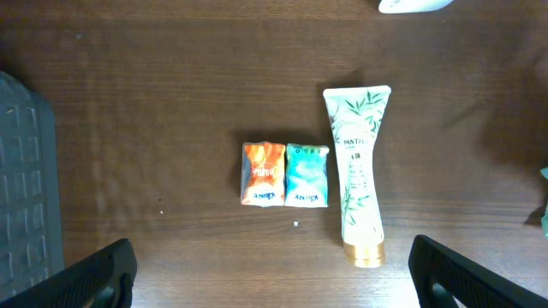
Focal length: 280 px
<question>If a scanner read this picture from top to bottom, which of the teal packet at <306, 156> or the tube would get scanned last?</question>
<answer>The teal packet.</answer>
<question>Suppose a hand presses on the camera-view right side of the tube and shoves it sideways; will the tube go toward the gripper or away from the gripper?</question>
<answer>Toward the gripper.</answer>
